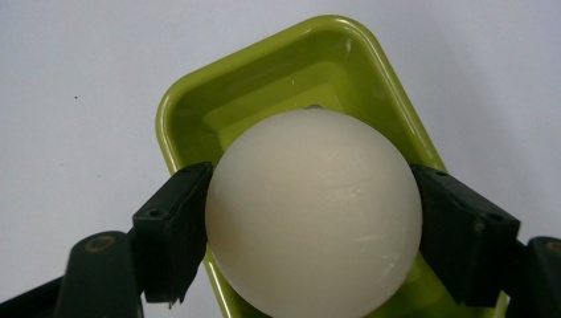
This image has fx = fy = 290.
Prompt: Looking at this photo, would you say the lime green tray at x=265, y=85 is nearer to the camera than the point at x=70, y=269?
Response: no

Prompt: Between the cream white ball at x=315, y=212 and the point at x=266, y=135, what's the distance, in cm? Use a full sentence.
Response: A straight line from the cream white ball at x=315, y=212 to the point at x=266, y=135 would be 2.4 cm long.

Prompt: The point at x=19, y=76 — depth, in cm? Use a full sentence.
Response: From where the picture was taken, the point at x=19, y=76 is about 16.2 cm away.

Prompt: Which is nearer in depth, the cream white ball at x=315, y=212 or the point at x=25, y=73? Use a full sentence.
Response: Between the cream white ball at x=315, y=212 and the point at x=25, y=73, the one that comes first in depth is the cream white ball at x=315, y=212.

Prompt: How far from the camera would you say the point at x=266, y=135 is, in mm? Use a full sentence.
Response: In this image, the depth of the point at x=266, y=135 is roughly 78 mm.

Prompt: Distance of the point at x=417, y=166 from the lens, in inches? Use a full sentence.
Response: The distance between the lens and the point at x=417, y=166 is 3.9 in.

